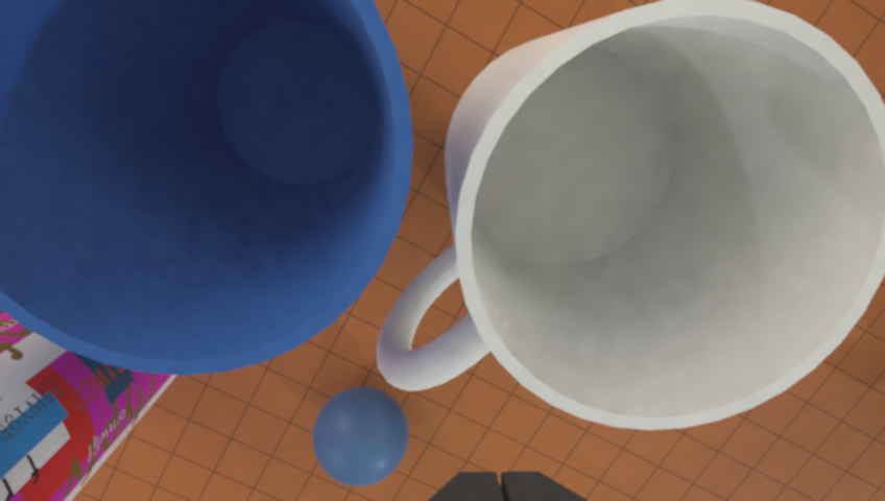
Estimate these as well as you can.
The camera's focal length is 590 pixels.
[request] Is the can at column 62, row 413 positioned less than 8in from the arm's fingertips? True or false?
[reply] True
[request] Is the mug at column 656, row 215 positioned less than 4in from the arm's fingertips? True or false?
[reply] False
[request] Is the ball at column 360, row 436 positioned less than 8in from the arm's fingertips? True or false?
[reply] True
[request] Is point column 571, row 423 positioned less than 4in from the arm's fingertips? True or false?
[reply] False
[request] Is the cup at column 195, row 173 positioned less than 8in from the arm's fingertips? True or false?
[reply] True
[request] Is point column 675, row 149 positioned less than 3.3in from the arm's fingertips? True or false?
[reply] False
